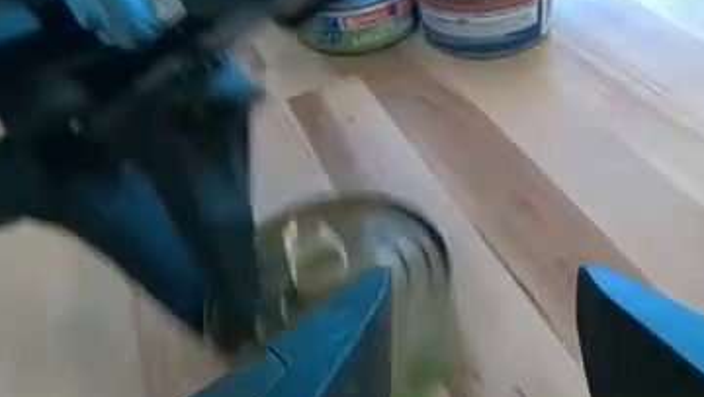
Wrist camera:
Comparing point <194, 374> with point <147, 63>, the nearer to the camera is point <147, 63>.
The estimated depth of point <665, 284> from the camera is 22.6 centimetres.
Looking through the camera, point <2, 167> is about 23.4 centimetres away.
